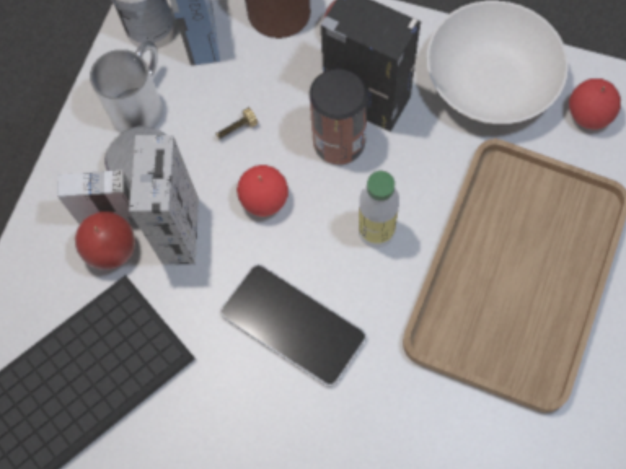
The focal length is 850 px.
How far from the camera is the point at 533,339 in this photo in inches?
38.15

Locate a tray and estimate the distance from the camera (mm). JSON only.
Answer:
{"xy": [519, 276], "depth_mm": 998}

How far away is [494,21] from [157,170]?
494 millimetres

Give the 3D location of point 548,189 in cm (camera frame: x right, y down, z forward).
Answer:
(29.0, -5.5, 103.7)

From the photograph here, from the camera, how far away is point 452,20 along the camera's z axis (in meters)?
1.083

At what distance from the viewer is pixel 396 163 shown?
1060 millimetres

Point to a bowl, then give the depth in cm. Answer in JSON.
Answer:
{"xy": [498, 62], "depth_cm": 110.3}

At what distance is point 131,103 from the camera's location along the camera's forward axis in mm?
1019

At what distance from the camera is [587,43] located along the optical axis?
2.119 m

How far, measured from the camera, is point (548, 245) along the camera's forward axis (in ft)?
3.315

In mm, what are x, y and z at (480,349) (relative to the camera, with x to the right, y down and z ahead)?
(192, 132, 967)

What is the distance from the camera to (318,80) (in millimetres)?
966

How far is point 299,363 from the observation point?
37.97 inches

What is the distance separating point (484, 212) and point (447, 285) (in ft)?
0.348
